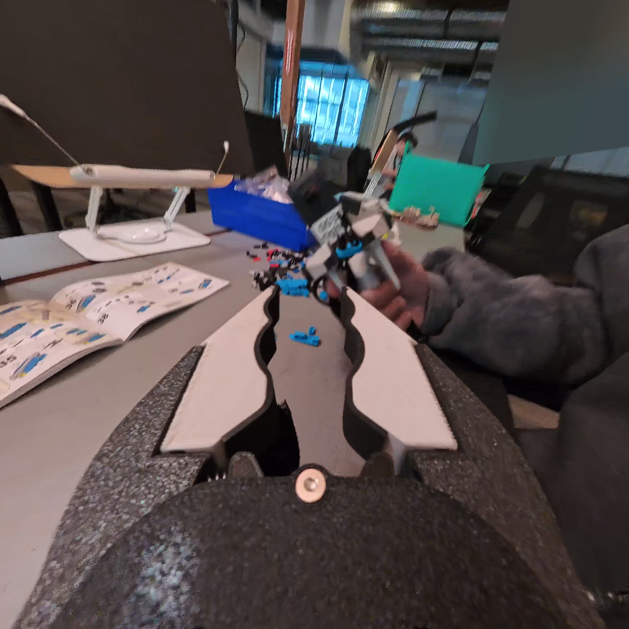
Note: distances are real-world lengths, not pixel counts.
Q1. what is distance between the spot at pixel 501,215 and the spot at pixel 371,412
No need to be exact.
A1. 1.62 meters.

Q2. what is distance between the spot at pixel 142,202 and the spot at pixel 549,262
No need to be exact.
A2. 3.68 meters.

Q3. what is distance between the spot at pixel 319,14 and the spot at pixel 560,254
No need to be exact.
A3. 5.75 meters.

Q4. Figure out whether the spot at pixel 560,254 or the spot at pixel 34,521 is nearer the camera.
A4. The spot at pixel 34,521.

